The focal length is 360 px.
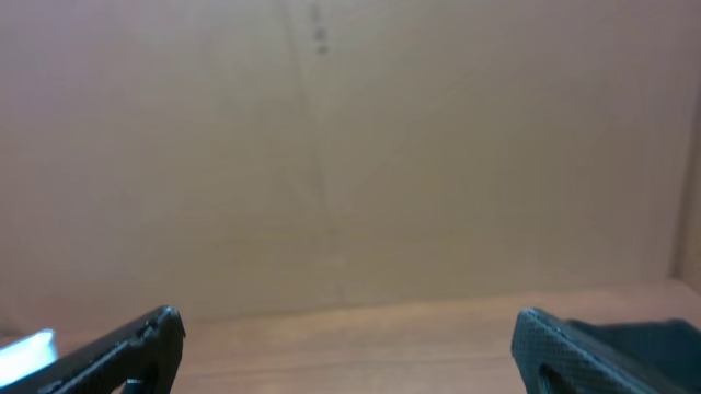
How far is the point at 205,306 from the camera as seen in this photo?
81.3cm

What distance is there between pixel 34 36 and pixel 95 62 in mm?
105

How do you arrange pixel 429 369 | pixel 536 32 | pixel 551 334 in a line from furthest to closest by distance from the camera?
pixel 429 369 > pixel 536 32 > pixel 551 334

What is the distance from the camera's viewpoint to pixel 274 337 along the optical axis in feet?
2.44

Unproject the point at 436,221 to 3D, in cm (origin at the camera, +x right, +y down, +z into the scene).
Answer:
(17.5, 5.1, 69.7)

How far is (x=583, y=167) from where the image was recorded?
63.9 cm

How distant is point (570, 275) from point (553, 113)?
343mm

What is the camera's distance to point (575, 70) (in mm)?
576

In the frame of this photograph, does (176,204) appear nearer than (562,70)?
No

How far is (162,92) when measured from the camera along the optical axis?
0.63 meters

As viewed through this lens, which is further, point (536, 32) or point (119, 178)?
point (119, 178)

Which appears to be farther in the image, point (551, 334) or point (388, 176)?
point (388, 176)

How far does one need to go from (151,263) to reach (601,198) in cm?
92.2

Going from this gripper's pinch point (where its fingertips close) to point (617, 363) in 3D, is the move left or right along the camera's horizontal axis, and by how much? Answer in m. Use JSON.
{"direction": "right", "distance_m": 0.048}

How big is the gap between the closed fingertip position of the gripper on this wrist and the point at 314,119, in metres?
0.57

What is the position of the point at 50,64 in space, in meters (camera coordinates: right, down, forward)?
(-0.523, -0.232, 0.621)

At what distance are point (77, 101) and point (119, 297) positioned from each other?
0.44 metres

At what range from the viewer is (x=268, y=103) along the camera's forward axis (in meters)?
0.63

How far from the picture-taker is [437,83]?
0.60 meters

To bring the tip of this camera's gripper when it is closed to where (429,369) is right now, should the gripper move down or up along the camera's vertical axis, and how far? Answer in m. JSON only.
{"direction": "down", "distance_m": 0.263}

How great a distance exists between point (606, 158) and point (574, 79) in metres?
0.16

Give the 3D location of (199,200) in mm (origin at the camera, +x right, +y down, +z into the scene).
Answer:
(-295, 11, 708)

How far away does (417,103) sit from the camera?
2.011ft

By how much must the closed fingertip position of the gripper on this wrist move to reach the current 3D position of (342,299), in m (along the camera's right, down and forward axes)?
(-0.011, 0.194, 0.688)

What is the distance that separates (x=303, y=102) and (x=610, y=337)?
64.5 centimetres

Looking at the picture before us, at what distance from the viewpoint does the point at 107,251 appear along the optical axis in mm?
768

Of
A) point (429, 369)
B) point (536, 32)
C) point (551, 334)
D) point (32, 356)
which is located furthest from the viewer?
point (32, 356)
